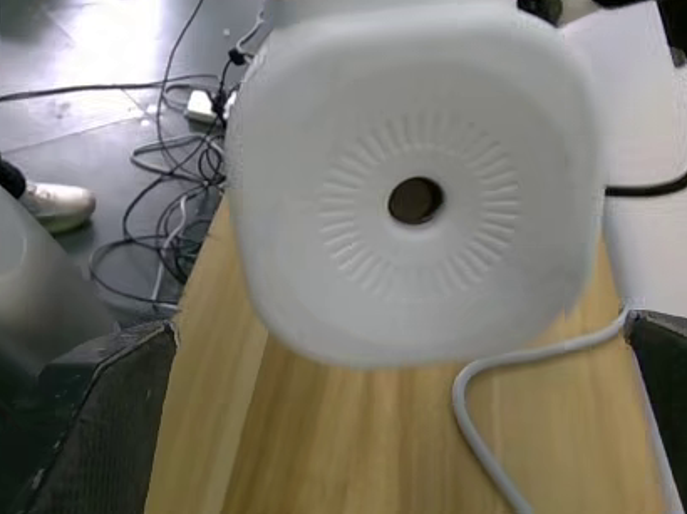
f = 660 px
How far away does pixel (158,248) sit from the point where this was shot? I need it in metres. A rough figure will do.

1.20 metres

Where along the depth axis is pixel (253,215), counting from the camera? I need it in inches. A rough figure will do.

4 inches

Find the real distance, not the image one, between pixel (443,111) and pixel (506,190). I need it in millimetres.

18 millimetres

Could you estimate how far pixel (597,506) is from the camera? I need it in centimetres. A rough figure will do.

35 centimetres

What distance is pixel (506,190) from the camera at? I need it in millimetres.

108 millimetres

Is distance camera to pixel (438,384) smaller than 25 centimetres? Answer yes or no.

no

